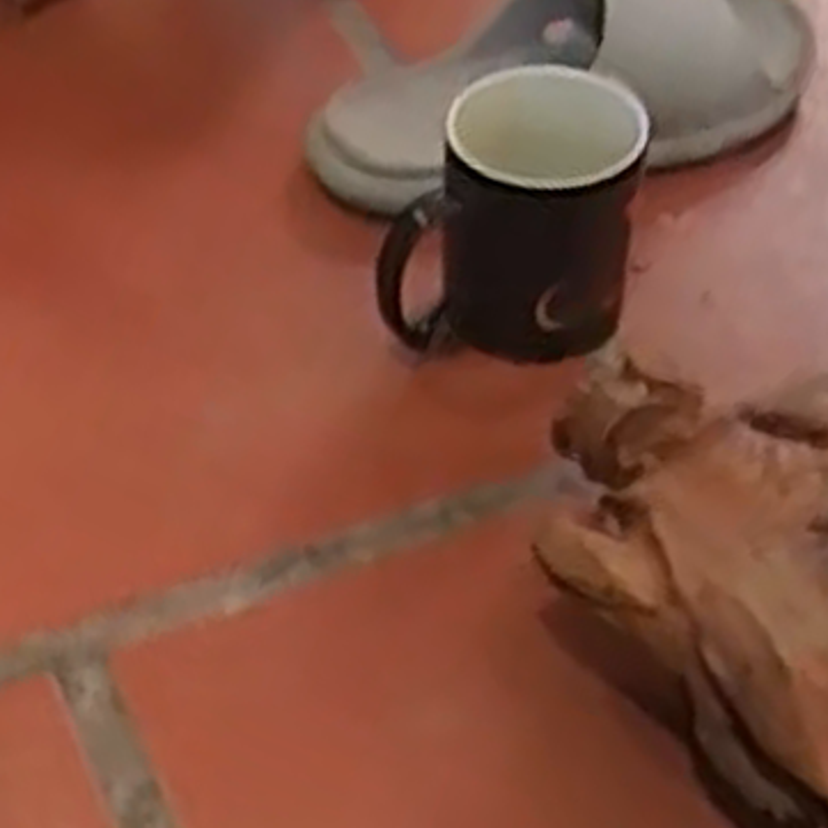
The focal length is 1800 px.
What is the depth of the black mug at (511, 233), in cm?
76.7
